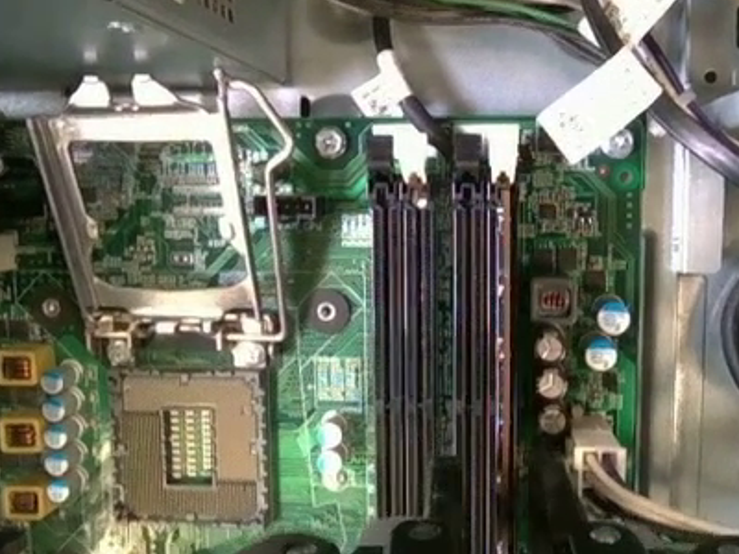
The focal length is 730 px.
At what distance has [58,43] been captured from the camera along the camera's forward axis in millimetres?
136

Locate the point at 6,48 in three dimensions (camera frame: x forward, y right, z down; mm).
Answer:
(144, -68, -43)

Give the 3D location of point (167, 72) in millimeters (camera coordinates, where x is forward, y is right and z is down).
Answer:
(163, -44, -45)

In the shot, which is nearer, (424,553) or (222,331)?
(424,553)

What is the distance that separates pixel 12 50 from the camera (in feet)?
0.48

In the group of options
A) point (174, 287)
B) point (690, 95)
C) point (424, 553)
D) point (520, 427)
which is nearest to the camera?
point (424, 553)

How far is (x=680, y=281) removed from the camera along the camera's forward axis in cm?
18.8

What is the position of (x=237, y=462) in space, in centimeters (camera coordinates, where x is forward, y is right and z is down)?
(20.1, -3.5, 4.9)

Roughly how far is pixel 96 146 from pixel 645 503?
0.522 feet

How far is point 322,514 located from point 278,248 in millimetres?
74

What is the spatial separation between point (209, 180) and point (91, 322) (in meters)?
0.05

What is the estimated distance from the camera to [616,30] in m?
0.15

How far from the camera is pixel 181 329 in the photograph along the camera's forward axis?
0.19 m

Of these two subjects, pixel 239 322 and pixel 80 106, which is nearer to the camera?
pixel 80 106

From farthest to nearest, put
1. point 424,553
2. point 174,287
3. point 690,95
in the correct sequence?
point 174,287 > point 690,95 > point 424,553

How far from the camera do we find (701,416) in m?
0.19

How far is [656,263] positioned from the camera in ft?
0.61

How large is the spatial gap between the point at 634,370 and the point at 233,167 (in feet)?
0.36

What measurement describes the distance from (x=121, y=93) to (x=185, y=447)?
9.4 centimetres

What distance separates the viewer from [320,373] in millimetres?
196

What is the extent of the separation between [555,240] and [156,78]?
10.2 cm

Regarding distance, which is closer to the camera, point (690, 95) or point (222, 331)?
point (690, 95)

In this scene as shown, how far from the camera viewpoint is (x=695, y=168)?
178mm
